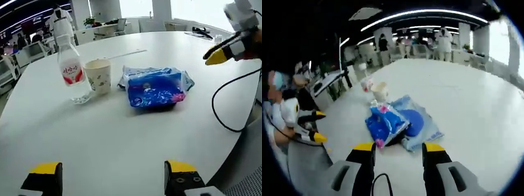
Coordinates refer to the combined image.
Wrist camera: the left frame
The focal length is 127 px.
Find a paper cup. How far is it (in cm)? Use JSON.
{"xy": [99, 76], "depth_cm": 29.8}
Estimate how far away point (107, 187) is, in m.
0.161
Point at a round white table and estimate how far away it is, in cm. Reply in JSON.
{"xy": [97, 156], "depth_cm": 20.4}
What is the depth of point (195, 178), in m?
0.071
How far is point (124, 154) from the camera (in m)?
0.202
